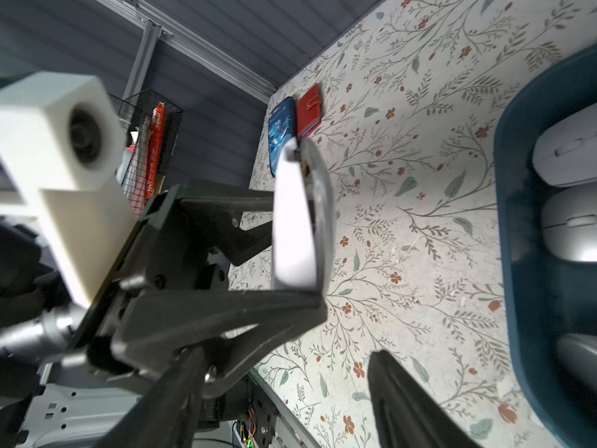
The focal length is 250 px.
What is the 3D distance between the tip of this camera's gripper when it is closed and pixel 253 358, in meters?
0.03

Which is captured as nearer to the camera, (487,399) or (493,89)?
(487,399)

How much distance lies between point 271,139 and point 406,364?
0.55 meters

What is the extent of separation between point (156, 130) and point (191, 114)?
22.9cm

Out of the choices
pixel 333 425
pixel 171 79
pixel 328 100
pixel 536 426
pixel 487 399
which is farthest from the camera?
pixel 171 79

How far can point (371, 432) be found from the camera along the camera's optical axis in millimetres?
307

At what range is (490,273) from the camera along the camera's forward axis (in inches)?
9.82

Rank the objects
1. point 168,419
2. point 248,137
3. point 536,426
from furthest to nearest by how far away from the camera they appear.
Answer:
point 248,137
point 536,426
point 168,419

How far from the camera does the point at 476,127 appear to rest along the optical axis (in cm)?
29.1

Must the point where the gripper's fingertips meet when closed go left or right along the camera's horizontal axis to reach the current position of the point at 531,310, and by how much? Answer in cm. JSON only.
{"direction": "right", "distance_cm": 18.0}

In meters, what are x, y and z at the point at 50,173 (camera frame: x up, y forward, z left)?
(0.015, 0.078, 0.081)

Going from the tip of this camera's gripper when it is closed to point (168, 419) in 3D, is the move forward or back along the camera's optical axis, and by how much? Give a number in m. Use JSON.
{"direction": "back", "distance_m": 0.034}

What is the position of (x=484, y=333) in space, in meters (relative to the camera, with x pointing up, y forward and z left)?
(-0.095, 0.243, -0.173)

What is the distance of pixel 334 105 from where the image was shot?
1.727 feet

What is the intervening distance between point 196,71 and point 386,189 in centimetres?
70.1

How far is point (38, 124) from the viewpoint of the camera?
72 mm

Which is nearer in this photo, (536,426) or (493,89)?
(536,426)

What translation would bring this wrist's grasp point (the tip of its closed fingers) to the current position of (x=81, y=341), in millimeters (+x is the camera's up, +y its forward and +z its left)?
(4, 5, 87)

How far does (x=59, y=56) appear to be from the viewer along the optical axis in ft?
1.86

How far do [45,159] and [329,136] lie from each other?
487mm

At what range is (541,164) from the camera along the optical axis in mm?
222

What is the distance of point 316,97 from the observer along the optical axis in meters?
0.56

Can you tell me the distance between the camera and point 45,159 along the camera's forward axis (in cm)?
7.6

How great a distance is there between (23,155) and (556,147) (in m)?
0.33

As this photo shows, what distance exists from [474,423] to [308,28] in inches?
28.50

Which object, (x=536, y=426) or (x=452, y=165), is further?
(x=452, y=165)

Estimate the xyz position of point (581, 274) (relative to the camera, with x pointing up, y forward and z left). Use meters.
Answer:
(-0.035, 0.201, -0.215)
